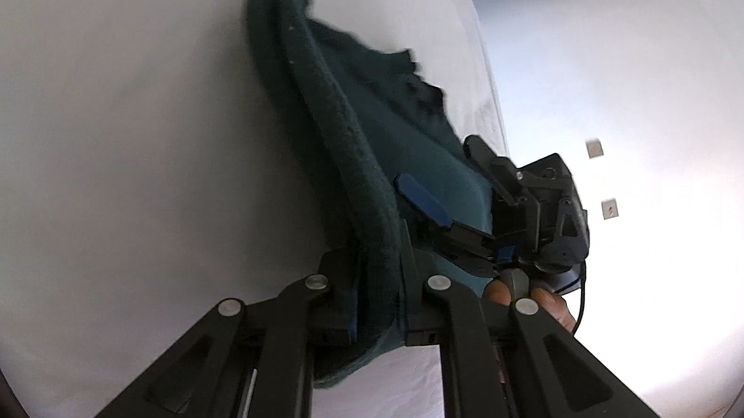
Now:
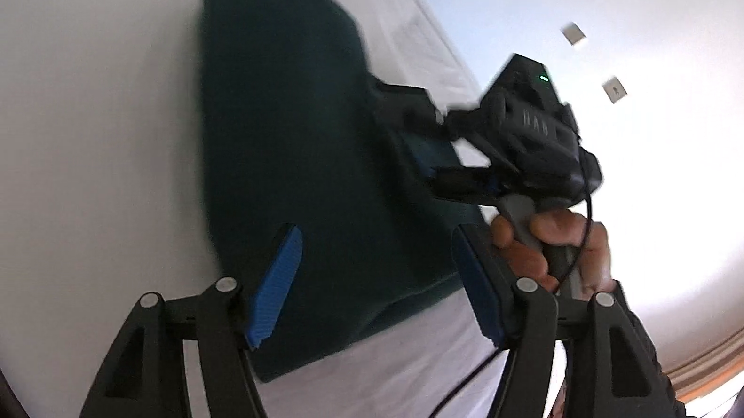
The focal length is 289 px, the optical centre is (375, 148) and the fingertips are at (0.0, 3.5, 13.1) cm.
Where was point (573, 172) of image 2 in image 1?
[573, 266]
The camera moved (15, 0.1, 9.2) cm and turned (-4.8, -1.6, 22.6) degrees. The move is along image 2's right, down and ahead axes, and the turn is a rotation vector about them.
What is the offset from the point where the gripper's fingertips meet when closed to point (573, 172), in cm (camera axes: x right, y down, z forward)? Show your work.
Match in image 1: (573, 266)
Lens distortion: too large to triangulate
Depth by eye: about 15.3 cm
Right of the camera: about 12.7 cm
Down from the camera: about 1.6 cm
From the fingertips = (right, down, depth) - fingertips = (12.7, 1.6, 15.3) - (0.0, 3.5, 13.1) = (12.7, -1.9, 2.2) cm
If I closed now, would that point be between the fingertips? no
